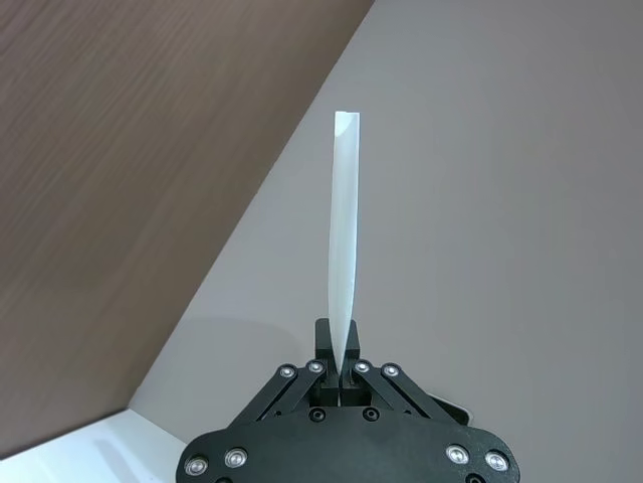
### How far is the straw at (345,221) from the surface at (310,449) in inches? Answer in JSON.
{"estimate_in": 3.2}

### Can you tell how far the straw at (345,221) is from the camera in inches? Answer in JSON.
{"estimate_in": 6.1}

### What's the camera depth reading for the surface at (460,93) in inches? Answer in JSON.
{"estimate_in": 26.7}

